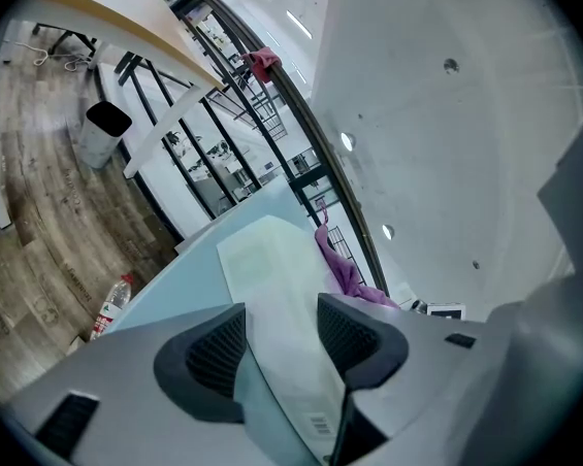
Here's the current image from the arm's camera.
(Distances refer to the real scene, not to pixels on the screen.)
Between the spot at pixel (351, 166) and the spot at pixel (296, 136), the distance is 2.8m.
Measured from the camera, the closer of the spot at pixel (413, 128) and the spot at pixel (325, 88) is the spot at pixel (413, 128).
Of the spot at pixel (428, 222) and the spot at pixel (296, 136), nearest the camera position is the spot at pixel (428, 222).
The distance of the spot at pixel (226, 112) from the spot at pixel (413, 128) is about 3.8m.
